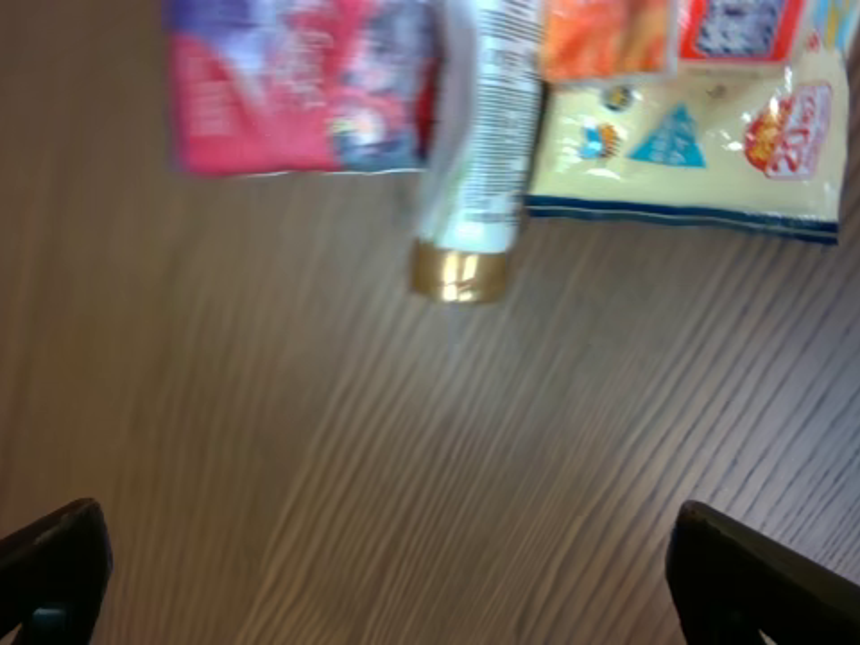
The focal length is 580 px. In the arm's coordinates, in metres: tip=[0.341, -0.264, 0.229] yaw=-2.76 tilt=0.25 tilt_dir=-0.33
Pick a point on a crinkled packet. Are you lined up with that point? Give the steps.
Crinkled packet: pixel (699, 149)
Where the gripper would land: (467, 287)
Gap right in the image ≈ 0.099 m
Gap up in the image ≈ 0.066 m
Image right, in the arm's axes = (cos(yaw), sin(yaw)) = (cos(-2.76), sin(-2.76)) = (-0.928, -0.372)
Image up, in the arm's axes = (-sin(yaw), cos(yaw)) = (0.372, -0.928)
Move = gap right × image right + gap up × image up = 0.099 × (-0.928, -0.372) + 0.066 × (0.372, -0.928) = (-0.067, -0.098) m
Target = tip + move = (0.341, -0.264) + (-0.067, -0.098) = (0.274, -0.362) m
Length of the move = √((-0.067)² + (-0.098)²) = 0.119 m
Lined up (within 0.02 m)? 0.119 ≥ 0.02, so no
